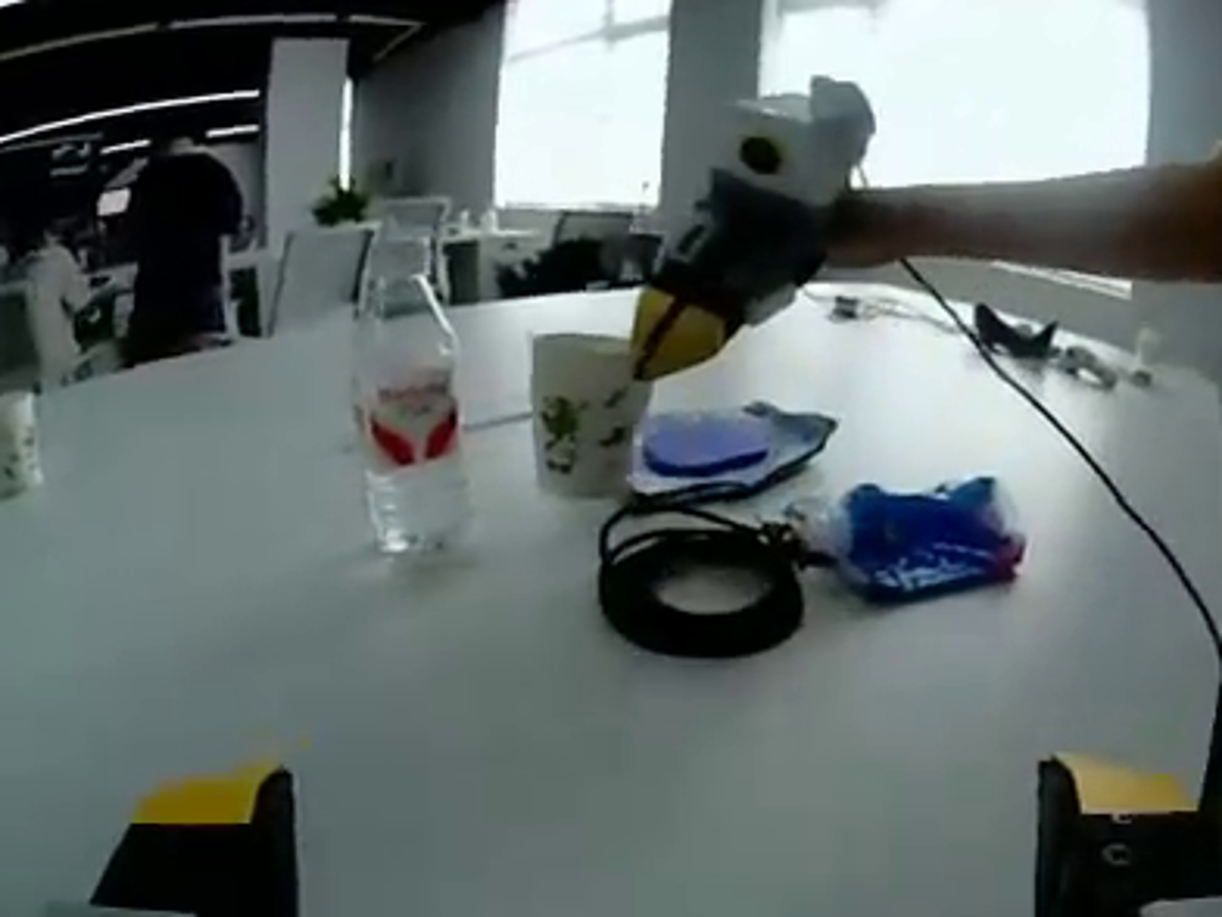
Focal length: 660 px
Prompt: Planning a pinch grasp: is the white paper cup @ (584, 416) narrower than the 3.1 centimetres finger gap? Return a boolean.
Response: False

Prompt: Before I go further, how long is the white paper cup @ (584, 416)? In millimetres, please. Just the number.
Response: 85

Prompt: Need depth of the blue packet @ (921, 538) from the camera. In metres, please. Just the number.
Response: 0.386

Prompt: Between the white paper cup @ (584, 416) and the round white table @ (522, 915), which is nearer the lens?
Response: round white table

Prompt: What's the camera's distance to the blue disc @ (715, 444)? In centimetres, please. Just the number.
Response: 51.0

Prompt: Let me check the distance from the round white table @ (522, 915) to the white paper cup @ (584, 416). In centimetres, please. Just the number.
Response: 23.2

